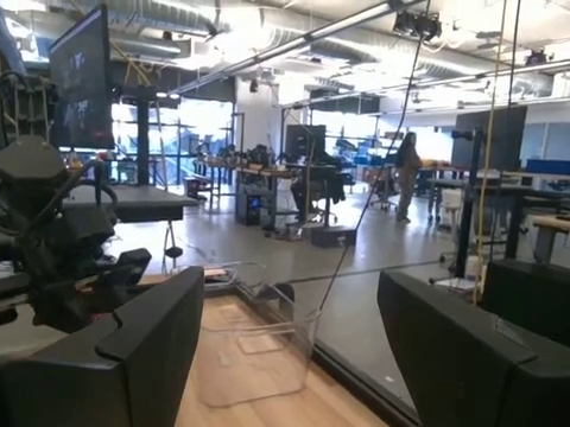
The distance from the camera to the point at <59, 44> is 1.21 meters.
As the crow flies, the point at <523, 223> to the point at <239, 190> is 3.37 meters.
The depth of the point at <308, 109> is 5.40 meters.
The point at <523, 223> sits 2.80 meters from the camera.
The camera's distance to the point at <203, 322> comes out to 0.69 meters.
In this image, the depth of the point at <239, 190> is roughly 5.23 meters.
